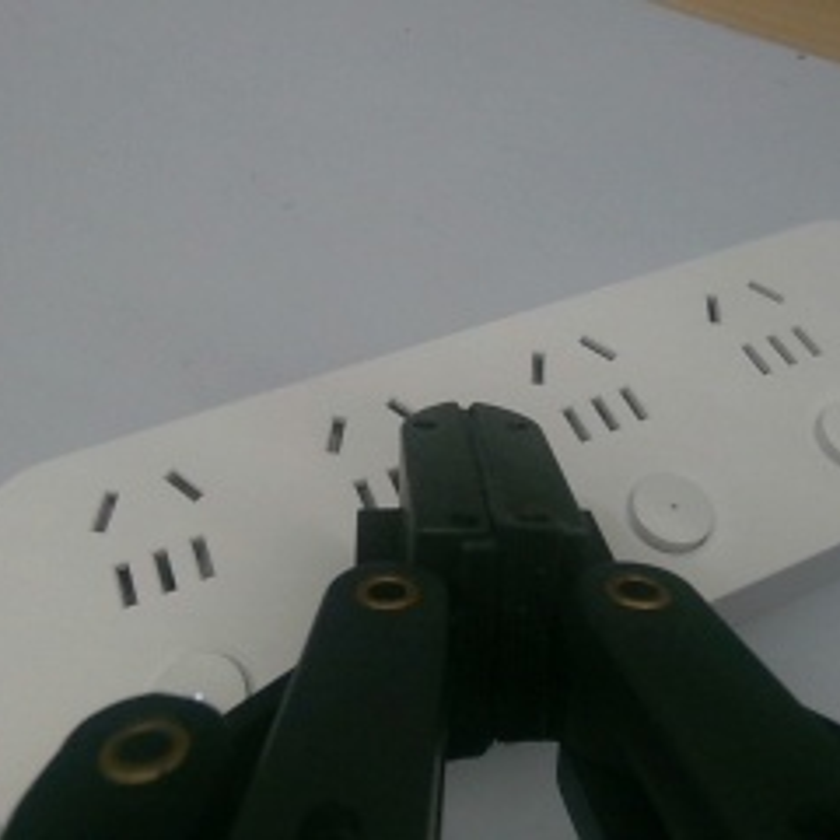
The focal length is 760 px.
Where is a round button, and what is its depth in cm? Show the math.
Pixel: (670, 512)
Edge pixels: (631, 512), (712, 512)
Size in the image = 712 - 631 = 81 px
Physical size ≈ 1.4 cm
Distance from the camera = focal length * physical size / size in the image = 760 * 1.4 / 81 = 13.1 cm
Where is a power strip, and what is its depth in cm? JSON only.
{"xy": [218, 526], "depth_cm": 12.8}
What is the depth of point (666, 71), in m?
0.26
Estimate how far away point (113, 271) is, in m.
0.20
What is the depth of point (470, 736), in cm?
7.9
